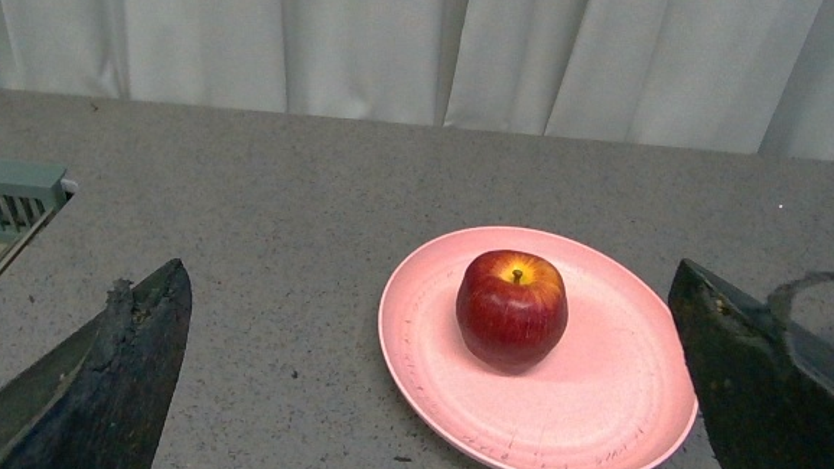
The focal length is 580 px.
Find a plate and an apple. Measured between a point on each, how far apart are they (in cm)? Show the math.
Plate: pixel (605, 409), depth ≈ 39.3 cm
Apple: pixel (511, 300), depth ≈ 37.7 cm
Difference in the image plane ≈ 10.4 cm
Depth difference = 39.3 − 37.7 = 1.6 cm
Distance = √(difference in the image plane² + depth difference²) = √(10.4² + 1.6²) = 10.5 cm
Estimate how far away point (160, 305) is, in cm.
8.5
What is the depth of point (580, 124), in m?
0.709
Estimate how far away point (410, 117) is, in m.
0.729
